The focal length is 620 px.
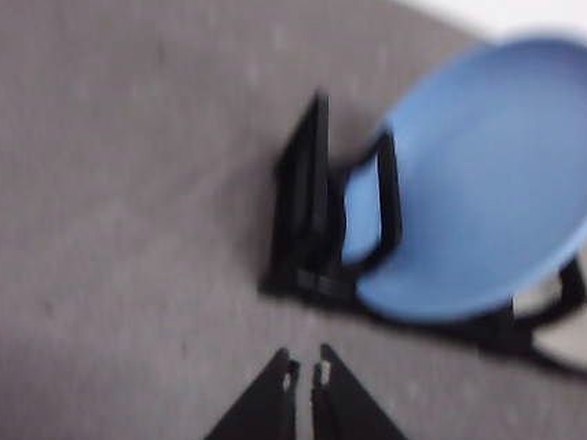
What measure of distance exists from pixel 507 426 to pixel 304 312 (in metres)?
0.150

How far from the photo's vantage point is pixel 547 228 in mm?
323

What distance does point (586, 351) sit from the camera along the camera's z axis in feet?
1.322

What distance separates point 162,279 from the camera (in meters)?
0.367

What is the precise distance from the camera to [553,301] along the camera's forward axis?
1.371ft

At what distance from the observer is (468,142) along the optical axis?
0.416 meters

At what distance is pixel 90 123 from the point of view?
42.0cm

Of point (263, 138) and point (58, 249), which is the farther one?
point (263, 138)

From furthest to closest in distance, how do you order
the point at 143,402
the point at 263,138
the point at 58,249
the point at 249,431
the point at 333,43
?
1. the point at 333,43
2. the point at 263,138
3. the point at 58,249
4. the point at 143,402
5. the point at 249,431

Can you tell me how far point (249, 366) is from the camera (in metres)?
0.354

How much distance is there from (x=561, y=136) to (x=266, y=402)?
310 millimetres

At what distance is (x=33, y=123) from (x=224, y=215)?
13.3 cm

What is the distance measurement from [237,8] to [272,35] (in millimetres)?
41

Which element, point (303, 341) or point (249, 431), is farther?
point (303, 341)

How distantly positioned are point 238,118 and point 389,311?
0.205 metres

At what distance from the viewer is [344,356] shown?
384 mm

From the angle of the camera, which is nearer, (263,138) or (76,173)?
(76,173)

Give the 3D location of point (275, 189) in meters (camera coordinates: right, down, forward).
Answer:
(-0.013, -0.022, 0.450)

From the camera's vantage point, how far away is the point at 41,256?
34.6 cm

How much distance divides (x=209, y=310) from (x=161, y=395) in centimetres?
6.0

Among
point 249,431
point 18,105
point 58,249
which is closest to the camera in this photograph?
point 249,431

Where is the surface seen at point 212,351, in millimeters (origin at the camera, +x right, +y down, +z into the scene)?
(-45, 74, 351)

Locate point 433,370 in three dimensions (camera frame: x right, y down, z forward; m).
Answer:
(0.091, 0.098, 0.405)
